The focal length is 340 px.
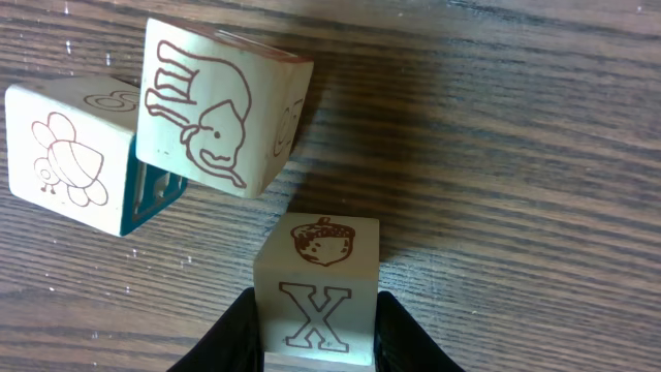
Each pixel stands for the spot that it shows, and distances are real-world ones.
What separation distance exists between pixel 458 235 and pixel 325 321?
1.91 inches

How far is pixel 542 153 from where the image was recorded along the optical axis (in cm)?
9.0

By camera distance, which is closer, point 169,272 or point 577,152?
point 577,152

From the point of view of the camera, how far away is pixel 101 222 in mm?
83

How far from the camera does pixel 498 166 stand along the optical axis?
0.093m

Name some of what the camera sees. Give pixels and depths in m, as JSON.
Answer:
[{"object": "bee", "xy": [70, 155], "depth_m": 0.077}, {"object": "acorn", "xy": [324, 243], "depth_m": 0.090}, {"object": "elephant", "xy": [223, 109], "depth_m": 0.067}]

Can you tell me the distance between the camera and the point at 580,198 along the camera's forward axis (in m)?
0.093

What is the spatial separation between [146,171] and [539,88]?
102 mm

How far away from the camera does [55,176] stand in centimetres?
8.0

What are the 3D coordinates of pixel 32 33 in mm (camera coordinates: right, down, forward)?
(-89, -45, 100)

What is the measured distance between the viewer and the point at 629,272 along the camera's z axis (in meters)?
0.098

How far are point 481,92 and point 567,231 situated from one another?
0.161 ft

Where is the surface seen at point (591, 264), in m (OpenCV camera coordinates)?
(0.079, 0.024, 0.099)

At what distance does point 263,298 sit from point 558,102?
89 mm

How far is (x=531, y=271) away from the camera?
10.3cm

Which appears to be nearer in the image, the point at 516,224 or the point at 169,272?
the point at 516,224

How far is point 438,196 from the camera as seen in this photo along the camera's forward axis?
0.324 feet
